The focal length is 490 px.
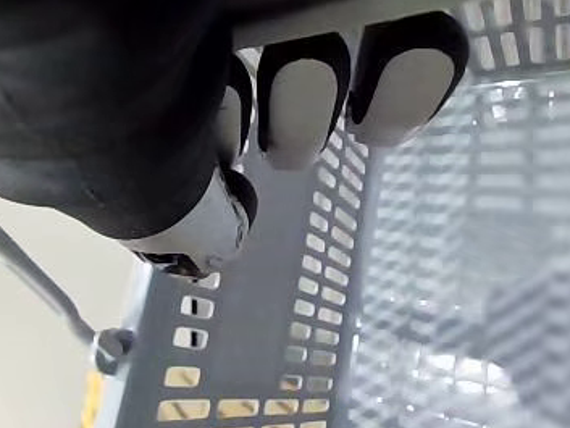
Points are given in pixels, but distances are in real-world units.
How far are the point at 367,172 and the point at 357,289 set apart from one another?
76 millimetres

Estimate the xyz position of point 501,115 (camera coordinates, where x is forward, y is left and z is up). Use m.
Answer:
(0.305, -0.122, 0.057)

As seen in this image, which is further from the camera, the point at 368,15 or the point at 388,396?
the point at 388,396

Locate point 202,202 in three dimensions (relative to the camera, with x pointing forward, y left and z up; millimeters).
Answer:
(93, 16, 2)

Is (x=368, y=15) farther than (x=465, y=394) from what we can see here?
No

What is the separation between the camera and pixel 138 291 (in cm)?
16.9

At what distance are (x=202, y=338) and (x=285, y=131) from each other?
12.0 cm

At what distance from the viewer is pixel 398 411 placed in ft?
0.98

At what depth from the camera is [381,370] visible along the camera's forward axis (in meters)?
0.30

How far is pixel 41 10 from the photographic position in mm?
46

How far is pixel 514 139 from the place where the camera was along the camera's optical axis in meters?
0.30

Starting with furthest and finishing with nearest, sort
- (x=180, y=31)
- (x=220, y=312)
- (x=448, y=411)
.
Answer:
(x=448, y=411)
(x=220, y=312)
(x=180, y=31)

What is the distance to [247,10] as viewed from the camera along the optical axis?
0.251 ft

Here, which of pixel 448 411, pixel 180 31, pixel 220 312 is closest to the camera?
pixel 180 31

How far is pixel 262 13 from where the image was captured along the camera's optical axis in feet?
0.25

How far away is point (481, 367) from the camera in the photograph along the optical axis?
28.7 cm

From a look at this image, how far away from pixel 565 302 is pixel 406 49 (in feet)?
0.76

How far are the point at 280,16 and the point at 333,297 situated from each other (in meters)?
0.24

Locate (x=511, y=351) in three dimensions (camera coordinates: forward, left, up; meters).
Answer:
(0.282, -0.118, -0.073)

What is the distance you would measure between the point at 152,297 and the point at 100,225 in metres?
0.09

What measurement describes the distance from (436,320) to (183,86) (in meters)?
0.27

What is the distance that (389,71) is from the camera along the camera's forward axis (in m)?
0.10
